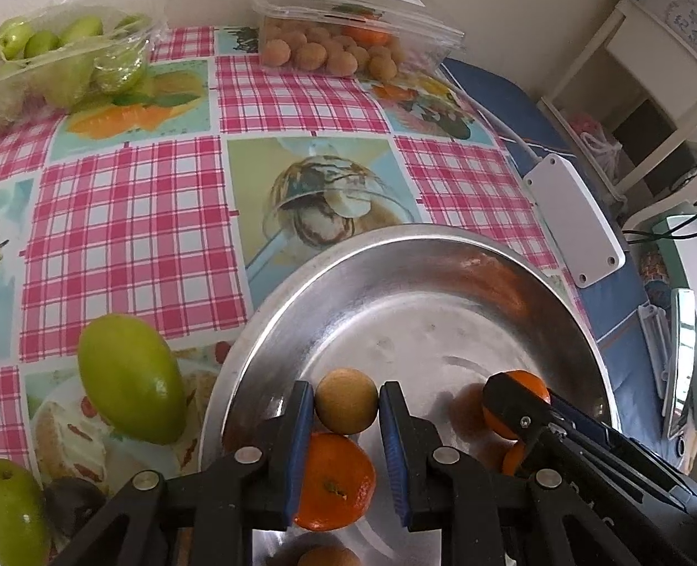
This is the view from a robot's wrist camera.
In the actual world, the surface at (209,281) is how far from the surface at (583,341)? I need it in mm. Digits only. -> 220
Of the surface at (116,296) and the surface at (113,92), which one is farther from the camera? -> surface at (113,92)
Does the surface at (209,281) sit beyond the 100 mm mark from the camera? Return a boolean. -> True
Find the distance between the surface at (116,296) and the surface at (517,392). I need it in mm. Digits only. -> 191
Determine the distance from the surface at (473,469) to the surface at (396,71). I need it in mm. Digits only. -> 321
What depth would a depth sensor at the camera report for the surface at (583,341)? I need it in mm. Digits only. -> 176
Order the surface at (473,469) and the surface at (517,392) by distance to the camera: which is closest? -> surface at (473,469)
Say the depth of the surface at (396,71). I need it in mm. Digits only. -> 275
